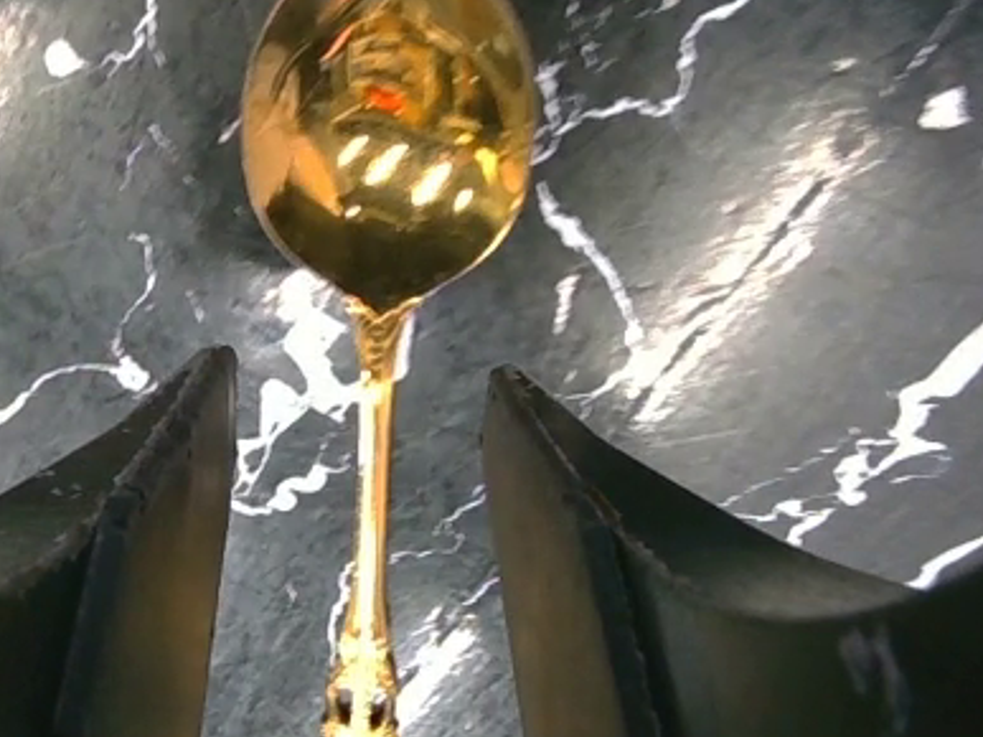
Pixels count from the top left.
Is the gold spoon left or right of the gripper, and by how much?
Right by 5 mm

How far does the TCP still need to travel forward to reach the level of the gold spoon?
Approximately 16 mm

